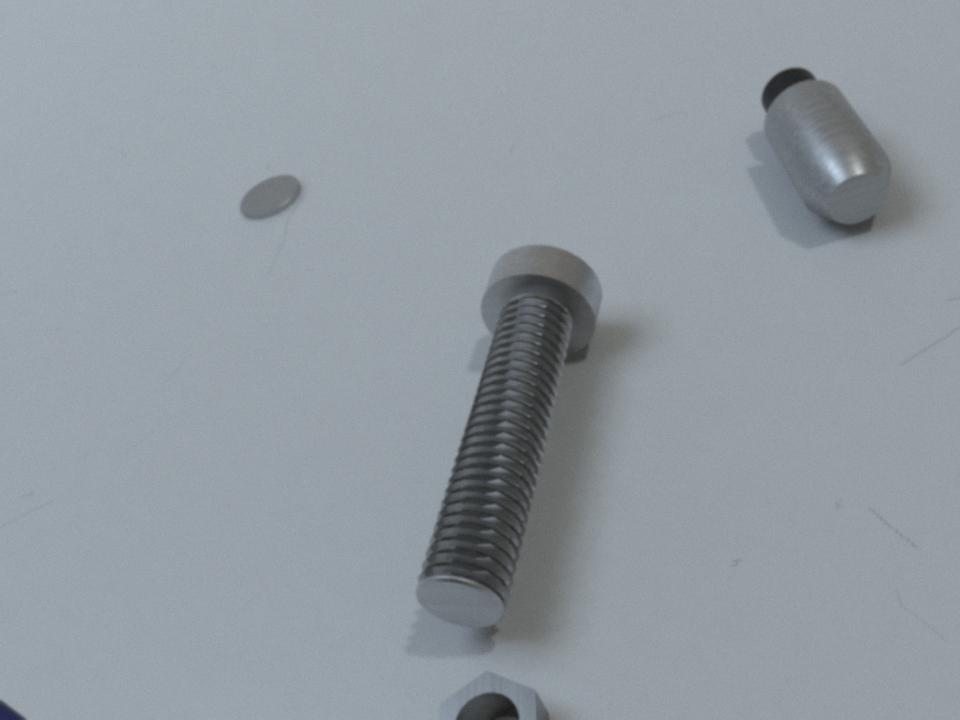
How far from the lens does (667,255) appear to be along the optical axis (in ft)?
0.766

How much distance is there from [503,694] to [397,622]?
33 mm

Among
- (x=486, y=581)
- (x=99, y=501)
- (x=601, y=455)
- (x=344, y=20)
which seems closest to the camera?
(x=486, y=581)

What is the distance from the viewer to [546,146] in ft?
0.928

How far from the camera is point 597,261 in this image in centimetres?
24.0

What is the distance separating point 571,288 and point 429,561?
0.066 meters

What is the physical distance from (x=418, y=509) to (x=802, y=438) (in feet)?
0.248

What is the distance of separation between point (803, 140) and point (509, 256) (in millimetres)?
70

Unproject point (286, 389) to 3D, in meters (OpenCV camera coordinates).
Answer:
(-0.047, 0.007, 0.243)

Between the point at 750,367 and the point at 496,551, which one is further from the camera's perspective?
the point at 750,367

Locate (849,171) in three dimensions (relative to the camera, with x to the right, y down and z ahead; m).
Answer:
(0.077, -0.039, 0.208)

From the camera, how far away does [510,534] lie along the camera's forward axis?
0.174m

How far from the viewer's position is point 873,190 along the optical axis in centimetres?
21.1

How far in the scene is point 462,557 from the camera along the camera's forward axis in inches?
6.57

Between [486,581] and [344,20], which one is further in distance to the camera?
[344,20]

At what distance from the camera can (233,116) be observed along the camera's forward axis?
1.190ft

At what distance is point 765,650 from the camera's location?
159 mm

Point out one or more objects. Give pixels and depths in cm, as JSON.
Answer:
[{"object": "bolt", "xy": [506, 430], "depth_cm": 18.5}, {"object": "plug", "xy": [825, 147], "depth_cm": 21.2}]
